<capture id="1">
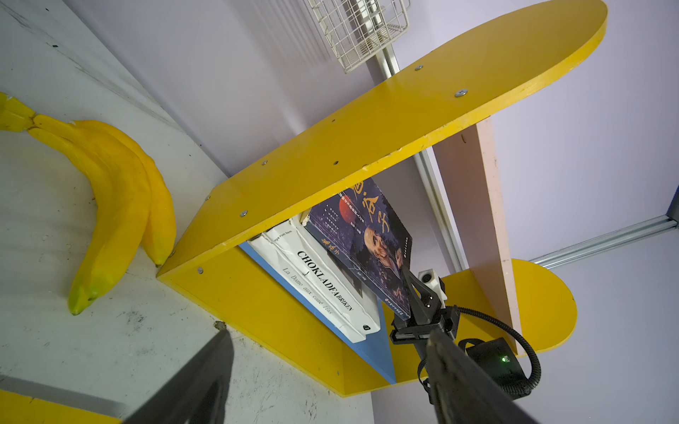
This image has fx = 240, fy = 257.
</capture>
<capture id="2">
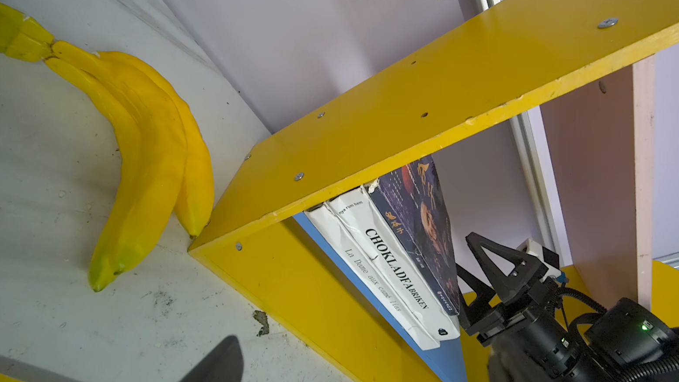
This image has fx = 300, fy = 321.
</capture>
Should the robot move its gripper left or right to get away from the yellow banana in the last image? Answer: right
